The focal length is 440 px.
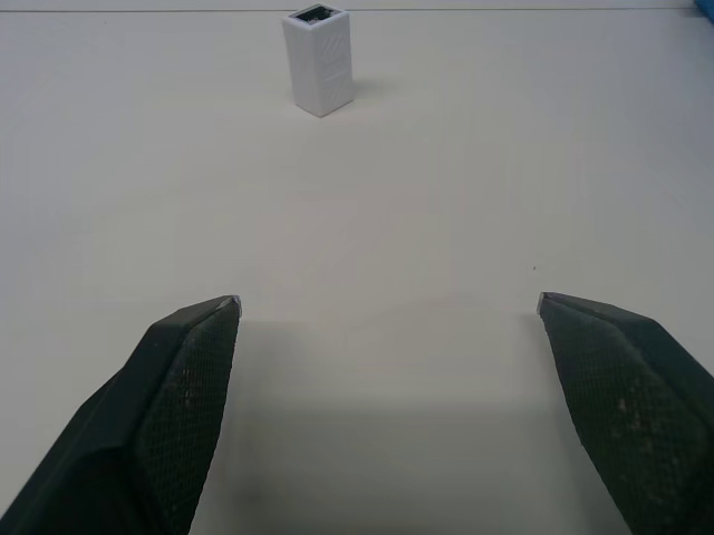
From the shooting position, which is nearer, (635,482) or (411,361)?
(635,482)

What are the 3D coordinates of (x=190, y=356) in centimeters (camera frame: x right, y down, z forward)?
(-2.6, 1.4, 6.9)

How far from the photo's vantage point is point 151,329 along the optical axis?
0.244 feet

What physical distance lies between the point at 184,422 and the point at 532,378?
0.236 ft

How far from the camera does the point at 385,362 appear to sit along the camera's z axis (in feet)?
0.328

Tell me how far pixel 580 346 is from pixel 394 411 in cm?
3.9

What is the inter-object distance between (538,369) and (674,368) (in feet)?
0.122

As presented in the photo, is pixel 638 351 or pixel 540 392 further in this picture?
pixel 540 392

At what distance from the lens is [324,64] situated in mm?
157

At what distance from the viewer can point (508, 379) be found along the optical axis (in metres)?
0.097

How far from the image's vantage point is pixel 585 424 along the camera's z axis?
8.0cm

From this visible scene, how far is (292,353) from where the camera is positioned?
0.330 ft

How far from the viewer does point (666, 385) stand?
6.1 cm

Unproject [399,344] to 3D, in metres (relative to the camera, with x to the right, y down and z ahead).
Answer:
(0.010, 0.018, 0.103)

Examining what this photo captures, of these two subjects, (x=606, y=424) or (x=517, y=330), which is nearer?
(x=606, y=424)

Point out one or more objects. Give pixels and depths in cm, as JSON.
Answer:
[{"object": "coupler", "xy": [319, 62], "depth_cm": 15.5}]

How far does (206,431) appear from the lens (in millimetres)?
77

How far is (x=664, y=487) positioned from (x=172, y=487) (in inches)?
2.79
